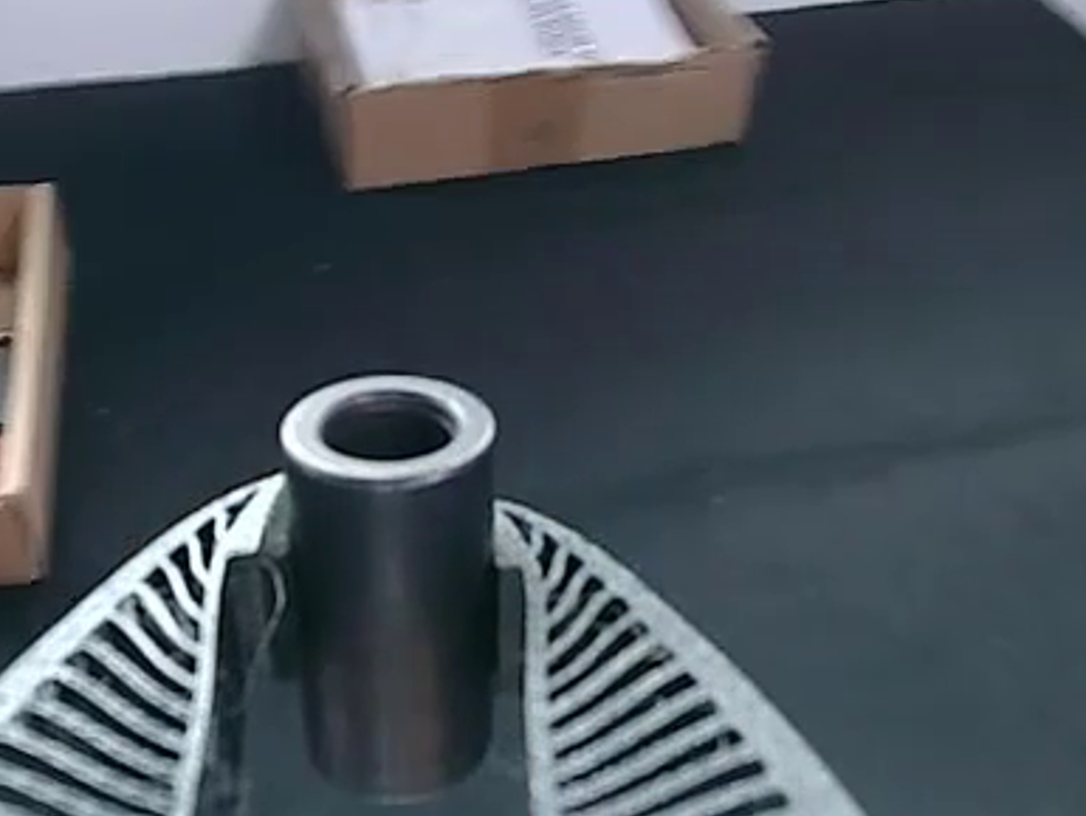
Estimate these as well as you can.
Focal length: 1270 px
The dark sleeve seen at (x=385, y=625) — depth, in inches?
It's 4.7 in away.
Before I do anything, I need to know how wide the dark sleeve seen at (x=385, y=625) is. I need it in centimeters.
Around 2.0 cm across.
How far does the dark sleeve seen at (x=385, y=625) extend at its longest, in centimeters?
4.2 cm, roughly.
